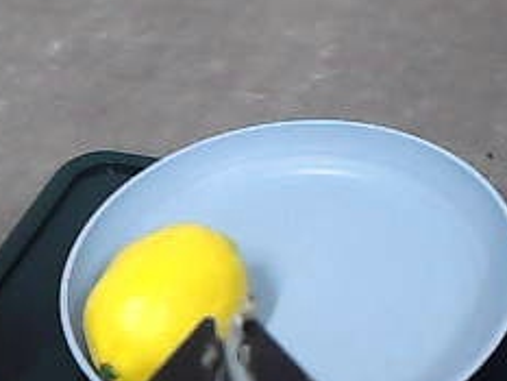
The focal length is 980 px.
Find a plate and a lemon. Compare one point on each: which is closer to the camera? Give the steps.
Plate: at (381, 253), depth ≈ 44.6 cm
Lemon: at (179, 275), depth ≈ 38.7 cm
Depths: 38.7 < 44.6
Closer: lemon
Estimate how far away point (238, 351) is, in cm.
11.6
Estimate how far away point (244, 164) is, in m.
0.496
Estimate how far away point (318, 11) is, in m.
0.655
